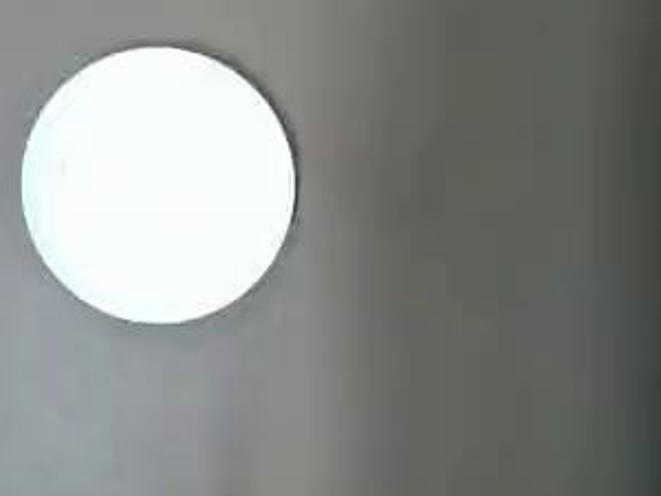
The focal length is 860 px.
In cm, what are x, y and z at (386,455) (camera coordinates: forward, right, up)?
(61.8, 3.8, -14.8)

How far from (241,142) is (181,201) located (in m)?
0.058

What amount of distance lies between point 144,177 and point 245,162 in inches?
2.79

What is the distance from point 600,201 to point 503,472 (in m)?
0.201

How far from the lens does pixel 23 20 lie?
56.8 centimetres

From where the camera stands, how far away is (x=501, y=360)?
2.040 feet

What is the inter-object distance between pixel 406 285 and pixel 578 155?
146 mm

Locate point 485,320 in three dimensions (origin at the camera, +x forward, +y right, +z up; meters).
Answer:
(0.619, 0.106, -0.051)

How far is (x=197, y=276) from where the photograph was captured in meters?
0.592

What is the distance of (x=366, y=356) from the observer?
0.612 metres

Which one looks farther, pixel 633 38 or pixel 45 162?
pixel 633 38

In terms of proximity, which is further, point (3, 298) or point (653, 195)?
point (653, 195)

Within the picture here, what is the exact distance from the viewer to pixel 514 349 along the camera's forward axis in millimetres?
622

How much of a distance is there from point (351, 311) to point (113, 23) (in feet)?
0.849

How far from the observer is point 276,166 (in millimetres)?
589

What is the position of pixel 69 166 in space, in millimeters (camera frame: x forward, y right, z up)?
(575, -181, 57)

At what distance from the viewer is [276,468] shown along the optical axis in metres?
0.610

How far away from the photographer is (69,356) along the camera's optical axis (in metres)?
0.589

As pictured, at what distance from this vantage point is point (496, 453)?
2.054ft

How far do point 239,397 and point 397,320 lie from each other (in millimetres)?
124
